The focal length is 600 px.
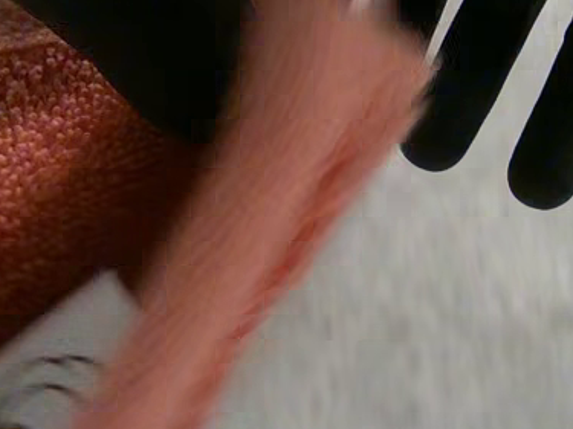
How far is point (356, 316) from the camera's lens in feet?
2.222

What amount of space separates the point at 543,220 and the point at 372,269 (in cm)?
19.6

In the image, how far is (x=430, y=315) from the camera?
0.650 metres

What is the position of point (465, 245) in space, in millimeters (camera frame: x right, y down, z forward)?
(198, 34, 652)

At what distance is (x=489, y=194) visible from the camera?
0.652 meters

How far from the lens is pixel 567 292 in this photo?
0.602m

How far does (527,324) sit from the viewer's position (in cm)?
61.1

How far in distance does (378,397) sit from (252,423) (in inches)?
5.68

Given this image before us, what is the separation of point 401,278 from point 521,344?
0.146 m

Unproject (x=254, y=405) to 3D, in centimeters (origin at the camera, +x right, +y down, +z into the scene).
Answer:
(-3.4, 21.3, 69.1)

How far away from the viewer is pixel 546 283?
612mm

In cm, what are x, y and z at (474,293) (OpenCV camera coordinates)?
(20.4, 8.6, 63.9)

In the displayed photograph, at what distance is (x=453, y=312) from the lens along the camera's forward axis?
2.107 ft

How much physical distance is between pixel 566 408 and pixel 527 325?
0.087m

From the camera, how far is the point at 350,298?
26.96 inches

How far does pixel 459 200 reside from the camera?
2.176 feet

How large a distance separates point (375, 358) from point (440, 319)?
8.3 cm

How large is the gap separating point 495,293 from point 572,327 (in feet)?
0.274
